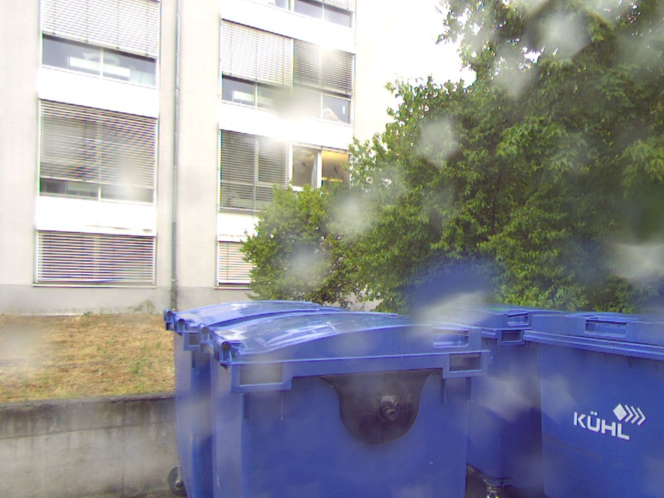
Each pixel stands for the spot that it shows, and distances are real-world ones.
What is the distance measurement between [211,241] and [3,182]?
5.00 metres

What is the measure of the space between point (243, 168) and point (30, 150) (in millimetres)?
5261

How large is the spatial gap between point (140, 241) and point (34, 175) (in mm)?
2791

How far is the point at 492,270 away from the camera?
7.55 m

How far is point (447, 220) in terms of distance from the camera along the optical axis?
24.7 ft

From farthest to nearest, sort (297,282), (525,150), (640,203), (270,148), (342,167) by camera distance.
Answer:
(270,148), (297,282), (342,167), (640,203), (525,150)

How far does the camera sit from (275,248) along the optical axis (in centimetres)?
1416

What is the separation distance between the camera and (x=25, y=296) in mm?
15086

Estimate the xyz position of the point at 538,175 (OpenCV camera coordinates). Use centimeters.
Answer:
(248, -86, 672)

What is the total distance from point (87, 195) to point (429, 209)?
431 inches

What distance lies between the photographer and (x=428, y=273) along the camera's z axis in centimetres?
865

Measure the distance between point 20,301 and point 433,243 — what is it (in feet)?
38.5

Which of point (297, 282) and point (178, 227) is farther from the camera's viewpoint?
point (178, 227)

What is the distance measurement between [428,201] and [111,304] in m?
10.6

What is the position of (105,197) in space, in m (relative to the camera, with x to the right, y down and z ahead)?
(-5.80, -1.26, 16.08)

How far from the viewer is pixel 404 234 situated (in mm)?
7706

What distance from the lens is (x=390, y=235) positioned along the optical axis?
346 inches

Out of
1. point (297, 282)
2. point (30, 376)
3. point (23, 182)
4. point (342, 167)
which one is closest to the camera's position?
point (30, 376)

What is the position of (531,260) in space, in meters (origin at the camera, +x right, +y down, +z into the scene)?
(2.46, 0.13, 6.90)

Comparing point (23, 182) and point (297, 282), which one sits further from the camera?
point (23, 182)

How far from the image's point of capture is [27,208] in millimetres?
15244

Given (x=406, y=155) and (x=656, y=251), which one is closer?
(x=656, y=251)

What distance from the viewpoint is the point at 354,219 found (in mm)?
8832
